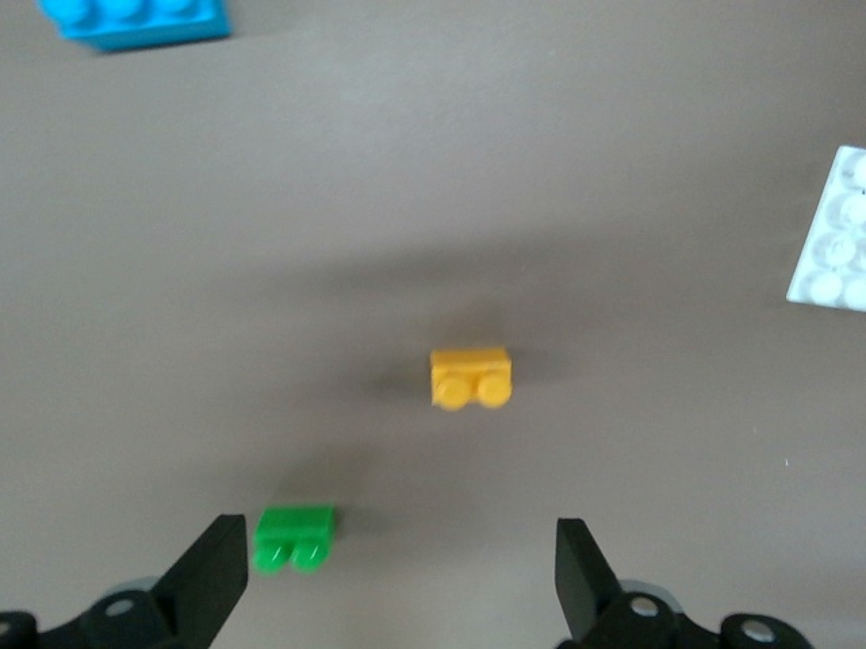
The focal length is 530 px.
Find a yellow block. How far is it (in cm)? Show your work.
Location: (464, 375)
Endpoints: (432, 380), (511, 377)
Size in the image = sqrt((511 - 432)^2 + (380 - 377)^2) = 79 px
Real size ≈ 6.1 cm
Depth = focal length * real size / size in the image = 530 * 6.1 / 79 = 40.9 cm
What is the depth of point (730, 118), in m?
0.401
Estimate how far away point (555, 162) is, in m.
0.402
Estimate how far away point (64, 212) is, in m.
0.389
